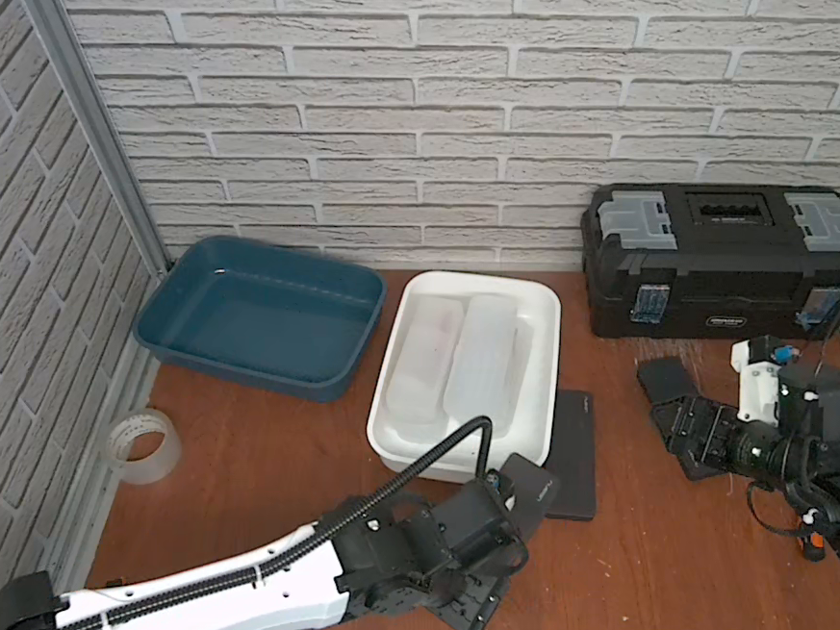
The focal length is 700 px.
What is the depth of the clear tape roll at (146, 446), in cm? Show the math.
True size ≈ 11.0 cm
Opposite edges: (146, 407), (146, 486)
Size in the image = 486 - 407 = 79 px
Depth = focal length × true size / size in the image = 700 × 11.0 / 79 = 97.5 cm
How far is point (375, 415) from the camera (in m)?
0.96
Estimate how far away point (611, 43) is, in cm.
96.0
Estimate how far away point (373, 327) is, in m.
1.07
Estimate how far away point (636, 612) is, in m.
0.86
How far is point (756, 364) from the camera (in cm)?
72.5
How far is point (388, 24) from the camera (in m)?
0.94
